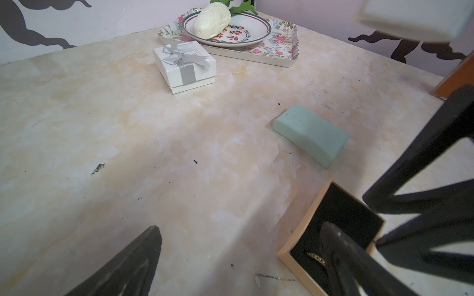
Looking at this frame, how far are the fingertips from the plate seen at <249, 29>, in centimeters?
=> ~44.5 cm
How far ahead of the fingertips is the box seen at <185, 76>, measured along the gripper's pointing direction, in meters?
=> ~0.193 m
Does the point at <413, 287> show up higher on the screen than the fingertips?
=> No
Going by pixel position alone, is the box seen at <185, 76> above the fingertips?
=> Yes
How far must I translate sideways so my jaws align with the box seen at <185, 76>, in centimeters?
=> Left by 7.8 cm
